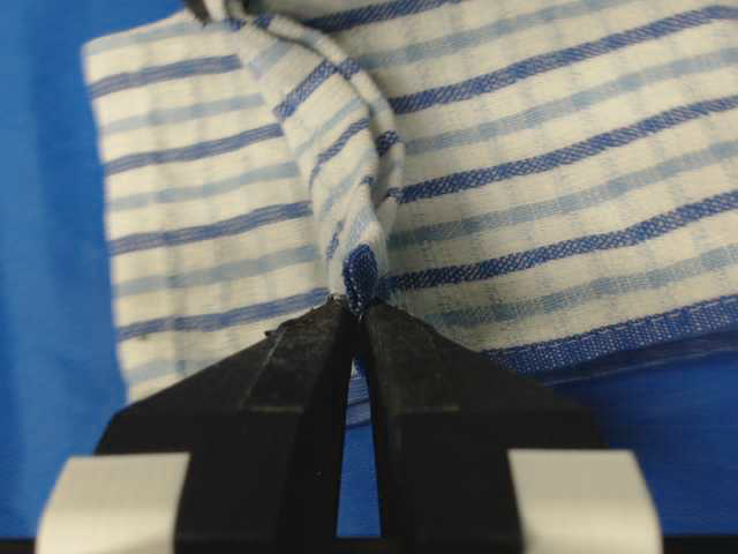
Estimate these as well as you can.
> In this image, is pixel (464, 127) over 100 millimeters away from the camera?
Yes
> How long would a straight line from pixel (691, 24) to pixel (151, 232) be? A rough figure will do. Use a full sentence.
Pixel (691, 24) and pixel (151, 232) sit about 16 centimeters from each other.
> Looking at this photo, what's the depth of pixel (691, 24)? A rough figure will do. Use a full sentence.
The estimated depth of pixel (691, 24) from the camera is 21 centimeters.
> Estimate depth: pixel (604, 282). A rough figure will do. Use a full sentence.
The z-distance from the camera to pixel (604, 282) is 20 centimeters.
